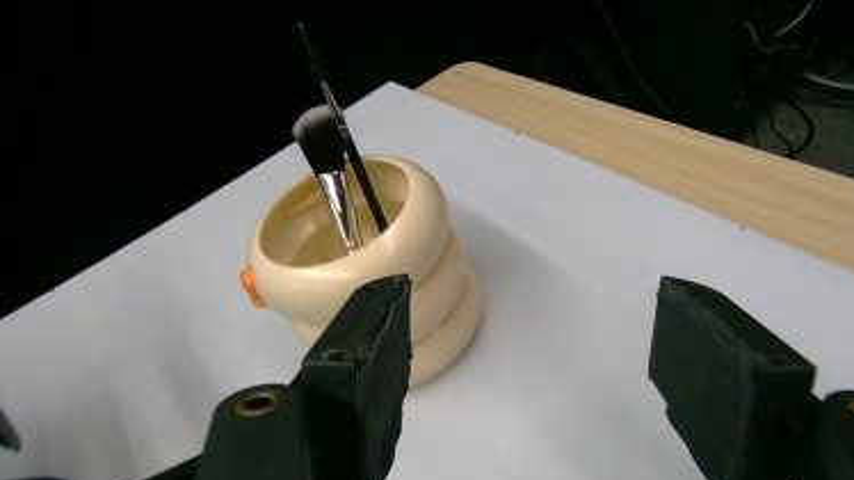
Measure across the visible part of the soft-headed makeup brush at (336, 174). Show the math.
Physical size: about 5.8 cm
Endpoints: (307, 110), (356, 216)
Size in the image = sqrt((356 - 307)^2 + (216 - 110)^2) = 117 px
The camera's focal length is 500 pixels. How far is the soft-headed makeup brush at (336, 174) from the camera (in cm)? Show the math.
Depth = focal length * physical size / size in the image = 500 * 5.8 / 117 = 24.8 cm
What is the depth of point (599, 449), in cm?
23.4
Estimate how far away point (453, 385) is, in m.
0.276
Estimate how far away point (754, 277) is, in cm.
27.5
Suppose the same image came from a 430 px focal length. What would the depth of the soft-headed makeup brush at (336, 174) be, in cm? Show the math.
Depth = focal length * physical size / size in the image = 430 * 5.8 / 117 = 21.3 cm
